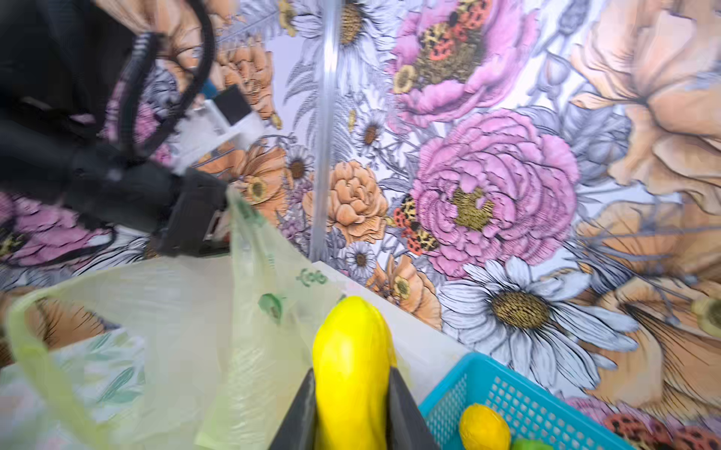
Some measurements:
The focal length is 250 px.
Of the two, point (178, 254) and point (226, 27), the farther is point (226, 27).
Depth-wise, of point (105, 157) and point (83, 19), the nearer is point (83, 19).
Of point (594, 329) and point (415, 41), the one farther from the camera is point (415, 41).
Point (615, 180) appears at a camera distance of 0.412 m.
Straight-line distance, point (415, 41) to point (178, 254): 0.662 m.
